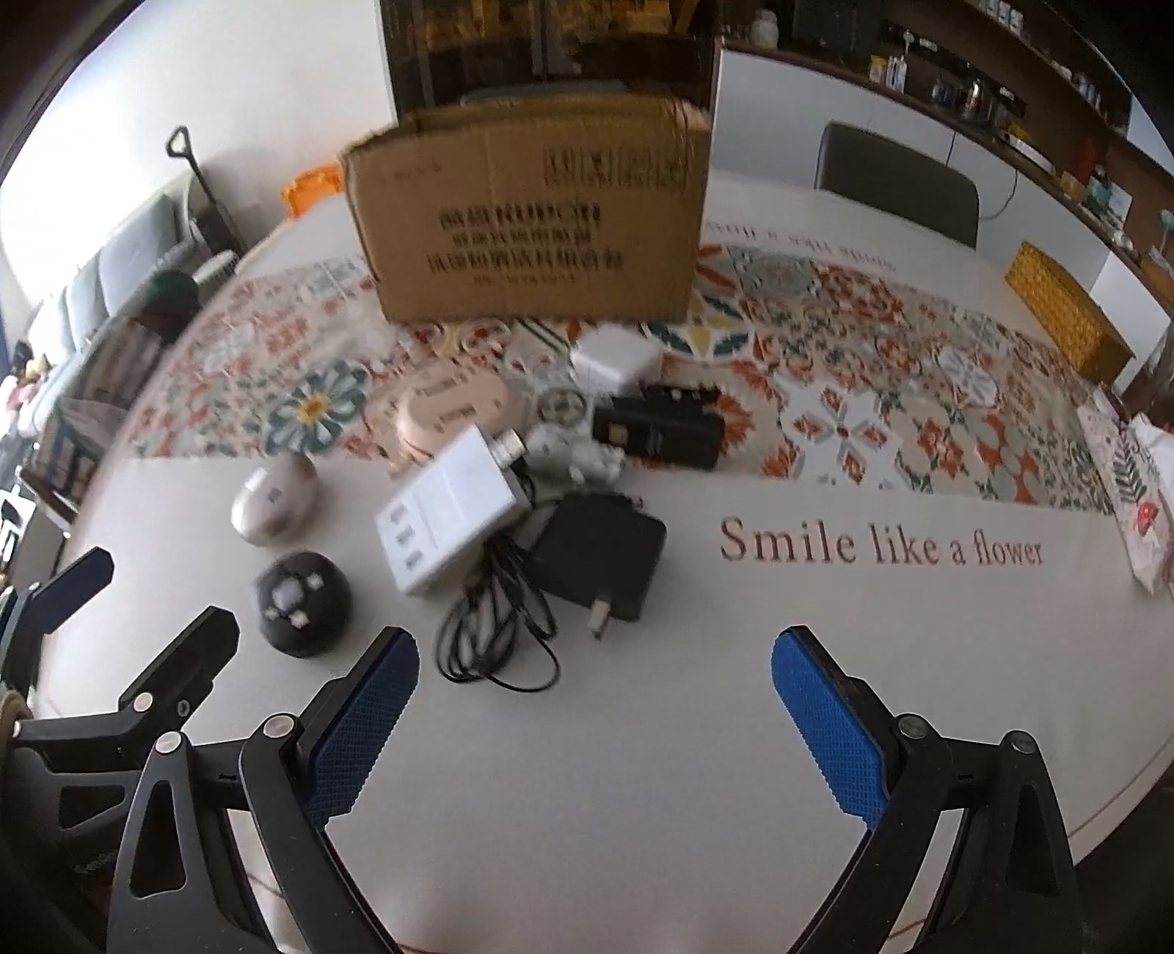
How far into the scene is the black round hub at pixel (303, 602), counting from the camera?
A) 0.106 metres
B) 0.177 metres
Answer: B
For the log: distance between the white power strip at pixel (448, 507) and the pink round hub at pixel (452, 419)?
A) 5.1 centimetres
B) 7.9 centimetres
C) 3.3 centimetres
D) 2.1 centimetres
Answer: A
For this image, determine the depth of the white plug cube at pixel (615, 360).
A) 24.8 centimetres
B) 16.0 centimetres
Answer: A
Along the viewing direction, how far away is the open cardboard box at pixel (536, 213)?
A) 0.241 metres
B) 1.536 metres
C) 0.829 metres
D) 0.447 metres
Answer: A
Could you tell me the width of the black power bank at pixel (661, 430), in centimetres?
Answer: 3.1 centimetres
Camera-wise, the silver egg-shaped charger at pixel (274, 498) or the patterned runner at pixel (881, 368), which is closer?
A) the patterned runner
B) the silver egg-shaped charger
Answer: B
